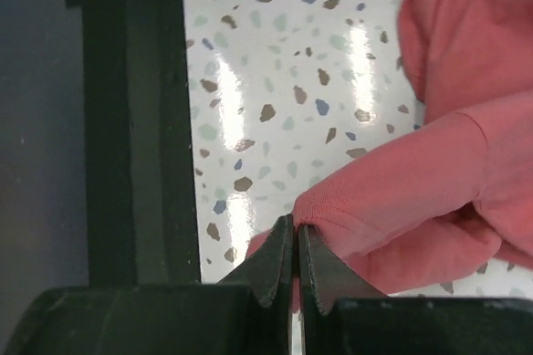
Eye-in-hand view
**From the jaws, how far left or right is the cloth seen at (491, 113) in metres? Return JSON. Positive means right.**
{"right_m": 0.119}

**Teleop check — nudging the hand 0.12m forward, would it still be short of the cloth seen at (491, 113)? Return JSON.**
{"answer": false}

